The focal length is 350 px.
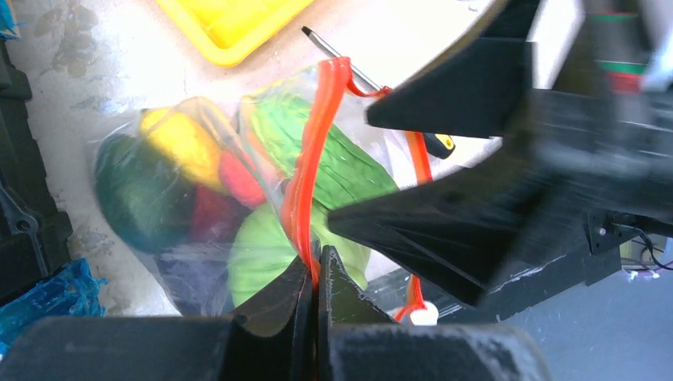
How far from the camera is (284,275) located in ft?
0.34

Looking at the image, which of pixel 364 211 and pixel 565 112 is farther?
pixel 364 211

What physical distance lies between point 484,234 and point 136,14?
1.094 ft

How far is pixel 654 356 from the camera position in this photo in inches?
21.17

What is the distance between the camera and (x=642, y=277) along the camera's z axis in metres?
0.51

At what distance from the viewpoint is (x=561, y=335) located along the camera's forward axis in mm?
481

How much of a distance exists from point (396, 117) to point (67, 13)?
0.29m

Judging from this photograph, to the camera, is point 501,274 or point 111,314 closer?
point 501,274

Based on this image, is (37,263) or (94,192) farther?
(94,192)

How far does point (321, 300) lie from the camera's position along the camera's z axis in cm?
8.5

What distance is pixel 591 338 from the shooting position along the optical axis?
0.50 meters

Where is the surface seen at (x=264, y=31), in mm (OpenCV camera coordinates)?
(-56, -124, 271)

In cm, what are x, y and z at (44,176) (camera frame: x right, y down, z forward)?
(-25.1, -1.2, 29.7)

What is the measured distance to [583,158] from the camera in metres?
0.08

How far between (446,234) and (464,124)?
3.47 inches

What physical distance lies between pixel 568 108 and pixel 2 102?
0.34m

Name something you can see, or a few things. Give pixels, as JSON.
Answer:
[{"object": "dark avocado", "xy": [137, 194]}, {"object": "red fruit", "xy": [238, 178]}, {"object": "red-orange zipper", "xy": [319, 117]}]

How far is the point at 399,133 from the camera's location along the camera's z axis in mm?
378
